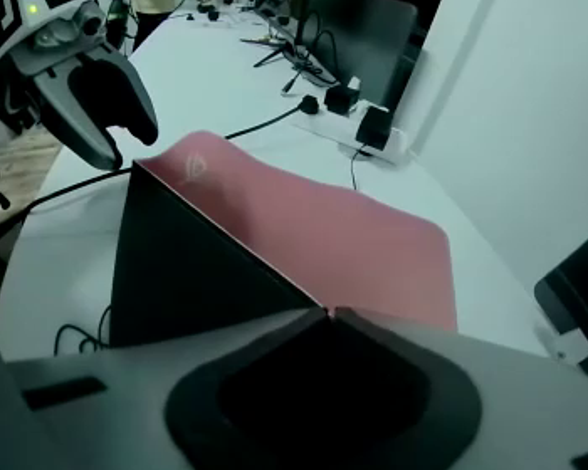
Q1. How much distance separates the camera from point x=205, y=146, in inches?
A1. 13.2

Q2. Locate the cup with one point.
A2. not found

